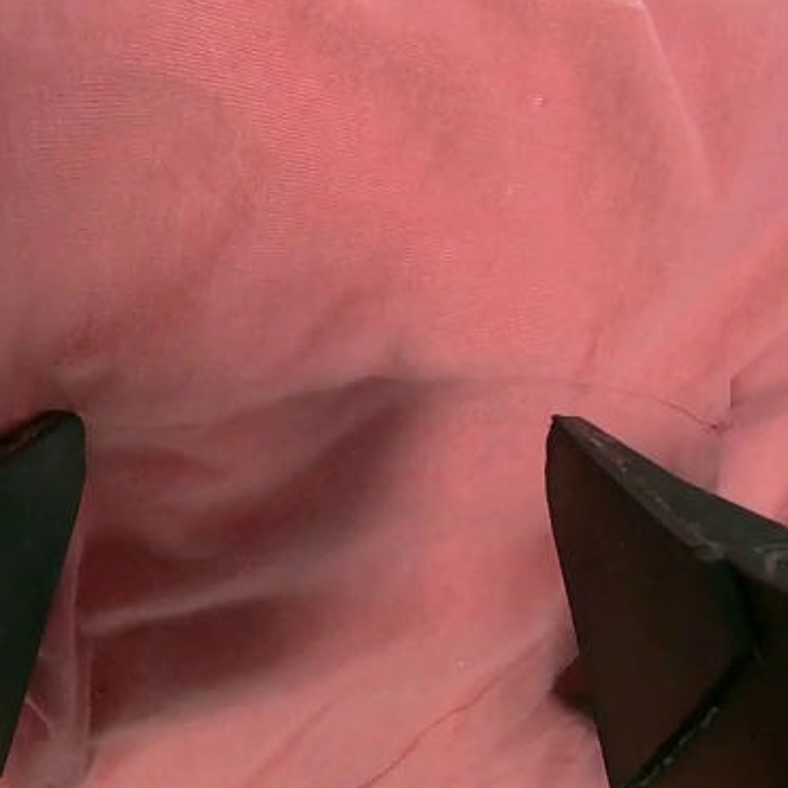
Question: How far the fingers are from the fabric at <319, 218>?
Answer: 38 mm.

